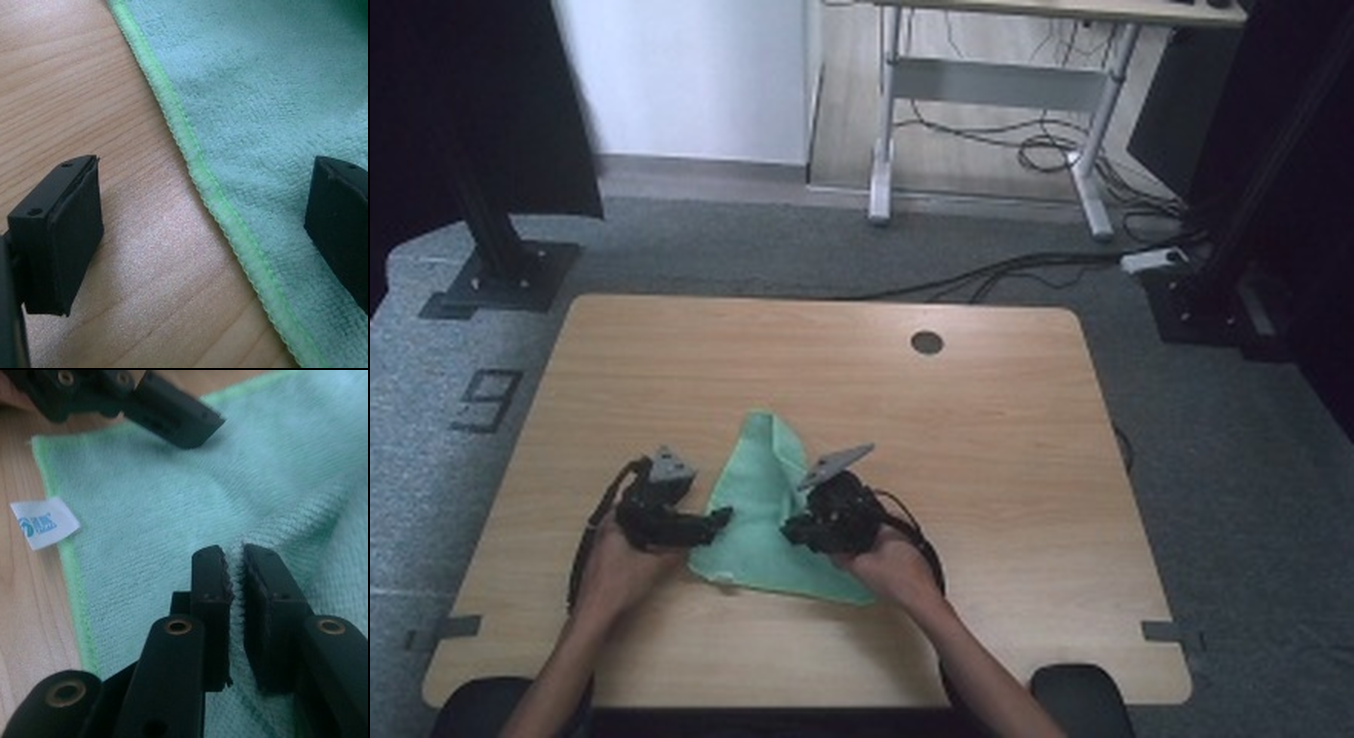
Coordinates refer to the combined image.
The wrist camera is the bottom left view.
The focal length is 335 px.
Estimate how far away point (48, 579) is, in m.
0.150
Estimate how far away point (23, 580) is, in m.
0.152
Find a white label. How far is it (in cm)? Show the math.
Pixel: (45, 523)
Endpoints: (22, 529), (66, 506)
Size in the image = √((66 − 22)² + (529 − 506)²) = 50 px
Physical size ≈ 2.4 cm
Distance from the camera = focal length × physical size / size in the image = 335 × 2.4 / 50 = 16.1 cm
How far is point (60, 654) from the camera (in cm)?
13.5
